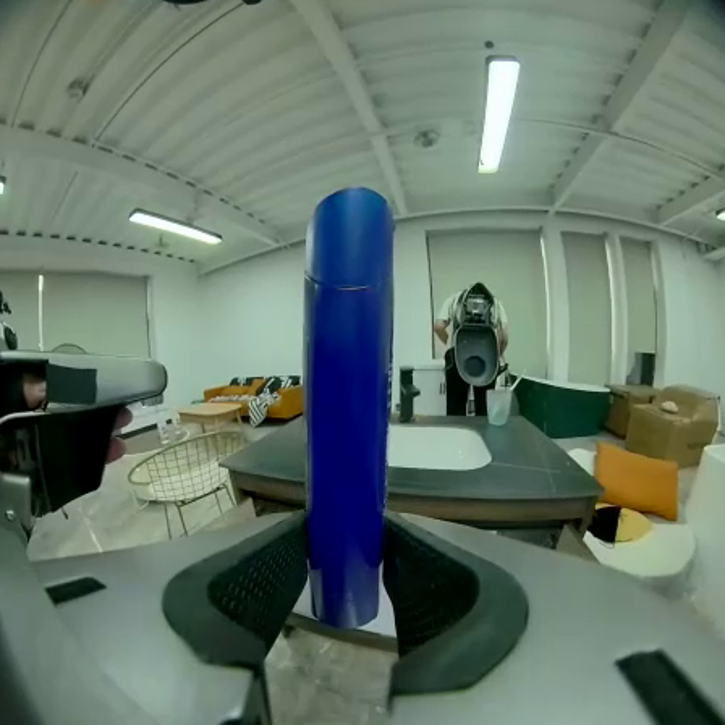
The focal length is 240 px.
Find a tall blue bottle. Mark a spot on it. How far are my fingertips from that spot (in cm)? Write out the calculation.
Where the fingertips would meet: at (335, 511), depth ≈ 10.7 cm
Tall blue bottle: at (347, 319), depth ≈ 7.8 cm
Ahead = object depth - fingertip depth = 7.8 - 10.7 = -2.9 cm
Right of the fingertips ≈ 0.6 cm
Down from the fingertips ≈ -7.9 cm
Total distance = √(ahead² + right² + down²) = √((-2.9)² + 0.6² + (-7.9)²) = 8.4 cm
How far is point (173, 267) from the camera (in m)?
3.33
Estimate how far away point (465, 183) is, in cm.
203.5
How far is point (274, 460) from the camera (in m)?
0.55
